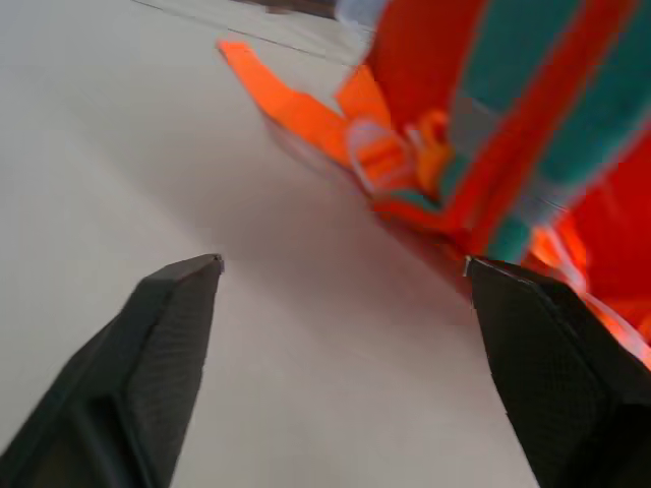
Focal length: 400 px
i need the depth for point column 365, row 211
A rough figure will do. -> Maybe 25 centimetres.
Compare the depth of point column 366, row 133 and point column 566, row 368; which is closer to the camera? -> Point column 566, row 368, it seems.
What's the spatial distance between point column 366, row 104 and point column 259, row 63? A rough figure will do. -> Roughly 15 centimetres.
